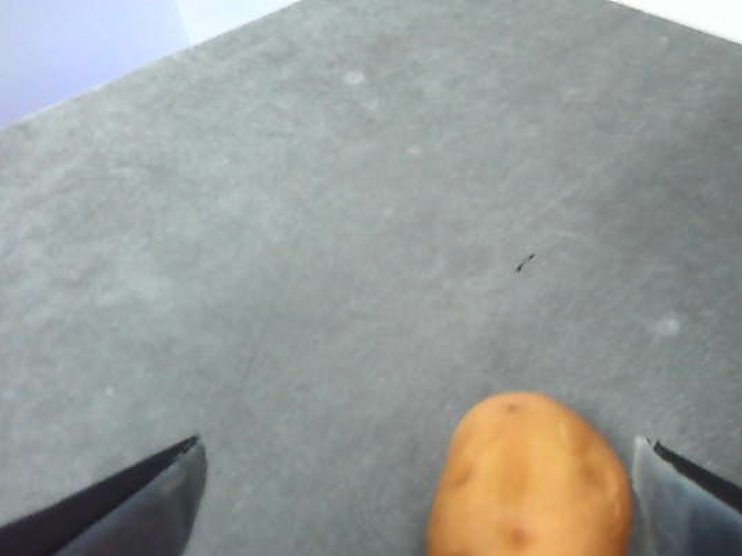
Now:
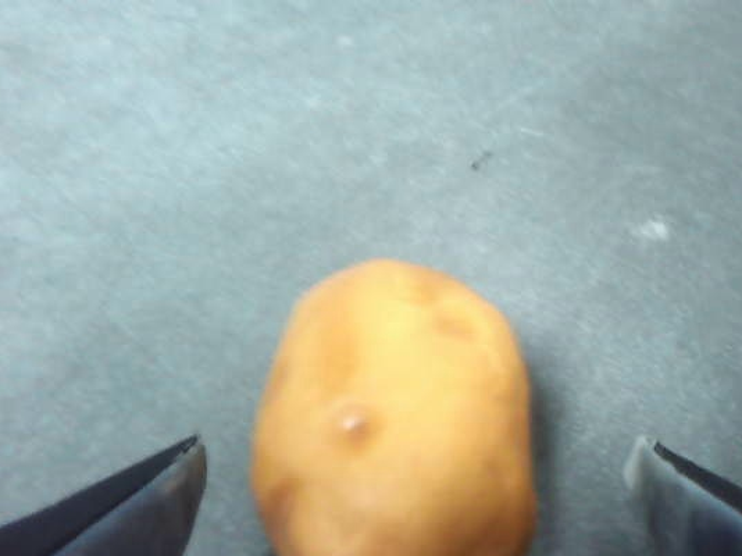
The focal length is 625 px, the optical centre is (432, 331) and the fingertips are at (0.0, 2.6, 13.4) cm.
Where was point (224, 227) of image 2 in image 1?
[323, 326]
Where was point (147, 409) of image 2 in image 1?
[274, 475]
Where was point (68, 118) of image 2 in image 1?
[202, 232]
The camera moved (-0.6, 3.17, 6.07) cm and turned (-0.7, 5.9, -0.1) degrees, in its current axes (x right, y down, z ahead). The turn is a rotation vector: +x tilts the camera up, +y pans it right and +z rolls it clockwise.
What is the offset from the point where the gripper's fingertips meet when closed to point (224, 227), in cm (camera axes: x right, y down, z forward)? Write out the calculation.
Match in image 1: (323, 326)
Lens distortion: small
With the camera's turn undone = (323, 326) rotated by (0.7, -5.9, 0.1) degrees = (255, 318)
Parallax in y = 318 - 227 = 91 px
Pixels from centre = 318 - 331 = -13 px
Depth = (focal length × move down - pixels from centre × move ahead) / parallax = (625 × 3.17 - (-13) × 6.07) / 91 = (1981.25 - (-78.91)) / 91 = 2060.16 / 91 = 22.6 cm
Right of the camera = (x - centre x) × depth / focal length = (224 - 432) × 22.6 / 625 = -7.5 cm
Down from the camera = (y - centre y) × depth / focal length = (227 - 331) × 22.6 / 625 = -3.8 cm
Offset = (right, down, depth) - fingertips = (-7.5, -3.8, 22.6) - (0.0, 2.6, 13.4) = (-7.5, -6.4, 9.2) cm
Between the fingers? no
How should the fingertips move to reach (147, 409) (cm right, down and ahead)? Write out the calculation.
Match in image 1: (274, 475)
Lens distortion: small
With the camera's turn undone = (274, 475) rotated by (0.7, -5.9, 0.1) degrees = (204, 471)
Parallax in y = 471 - 409 = 62 px
Pixels from centre = 471 - 331 = 140 px
Depth = (focal length × move down - pixels from centre × move ahead) / parallax = (625 × 3.17 - 140 × 6.07) / 62 = (1981.25 - 849.8) / 62 = 1131.45 / 62 = 18.2 cm
Right of the camera = (x - centre x) × depth / focal length = (147 - 432) × 18.2 / 625 = -8.3 cm
Down from the camera = (y - centre y) × depth / focal length = (409 - 331) × 18.2 / 625 = 2.3 cm
Offset = (right, down, depth) - fingertips = (-8.3, 2.3, 18.2) - (0.0, 2.6, 13.4) = (-8.3, -0.3, 4.8) cm
Between the fingers? no
